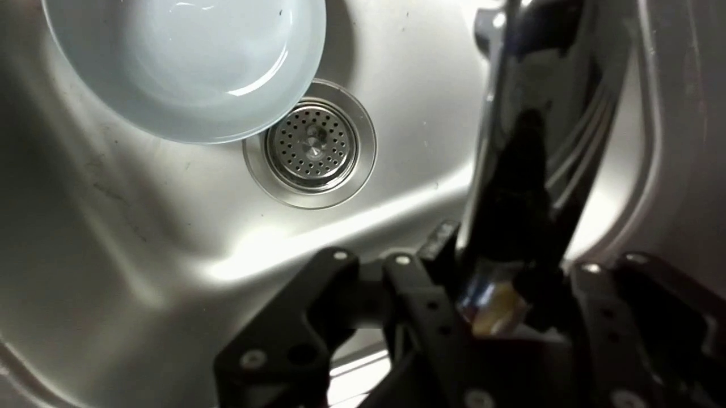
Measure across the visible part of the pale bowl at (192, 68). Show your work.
Real span ≈ 18.1 cm
Opposite edges: (75, 72), (316, 72)
Span in pixels = 316 − 75 = 241 px
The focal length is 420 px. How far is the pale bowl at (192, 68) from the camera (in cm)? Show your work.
Depth = focal length × real span ÷ span in pixels = 420 × 18.1 ÷ 241 = 31.5 cm
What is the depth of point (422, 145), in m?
0.40
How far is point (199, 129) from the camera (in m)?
0.34
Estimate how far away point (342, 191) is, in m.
0.40
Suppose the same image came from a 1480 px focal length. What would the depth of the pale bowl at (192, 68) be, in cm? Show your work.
Depth = focal length × real span ÷ span in pixels = 1480 × 18.1 ÷ 241 = 111.2 cm
